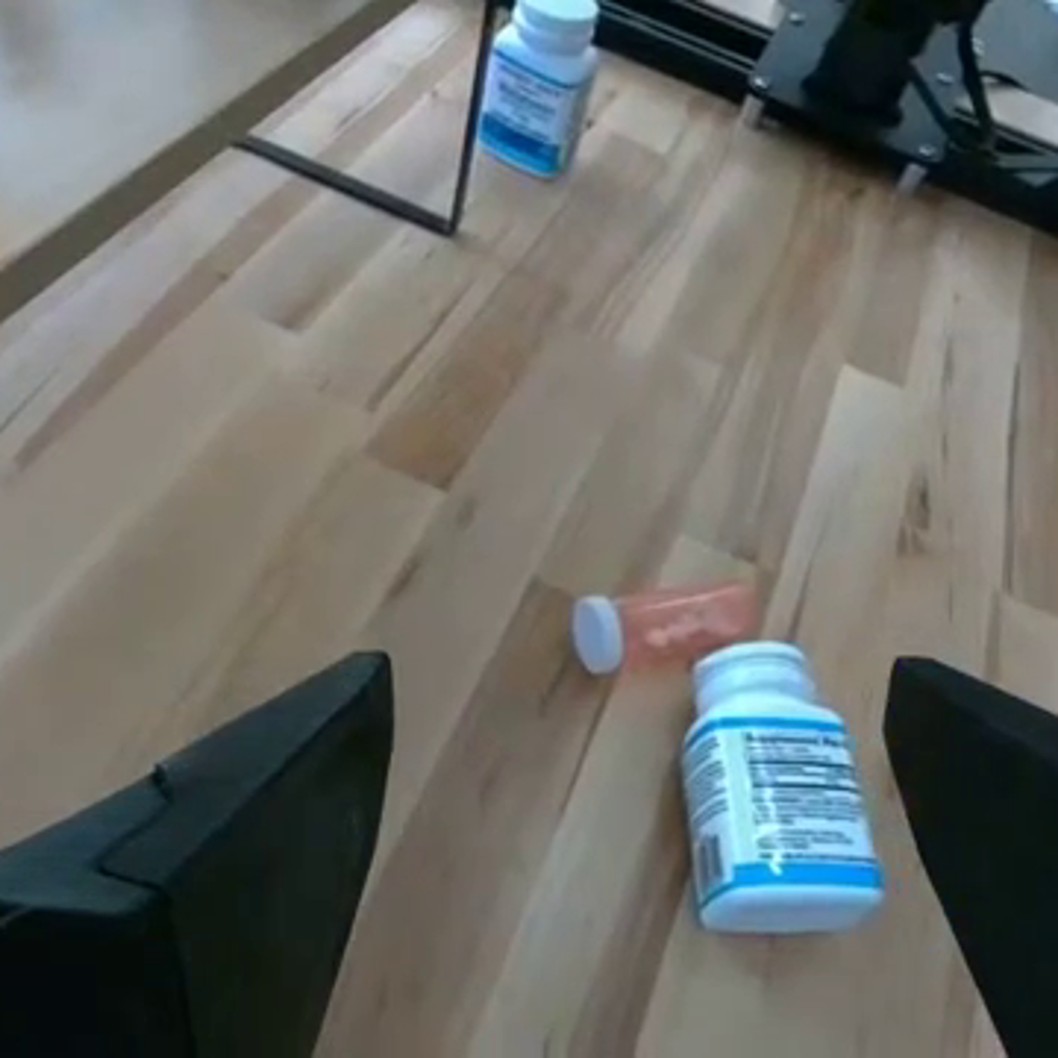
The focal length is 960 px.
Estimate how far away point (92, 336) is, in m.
0.38
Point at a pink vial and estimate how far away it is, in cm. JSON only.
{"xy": [653, 624], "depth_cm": 34.0}
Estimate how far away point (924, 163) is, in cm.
56.9
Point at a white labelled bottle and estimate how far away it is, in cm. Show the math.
Pixel: (783, 794)
Opposite edges: (760, 643), (793, 932)
Size in the image = sqrt((793 - 760)**2 + (932 - 643)**2) = 291 px
Physical size ~ 8.8 cm
Distance = focal length * physical size / size in the image = 960 * 8.8 / 291 = 29.0 cm
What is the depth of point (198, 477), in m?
0.35
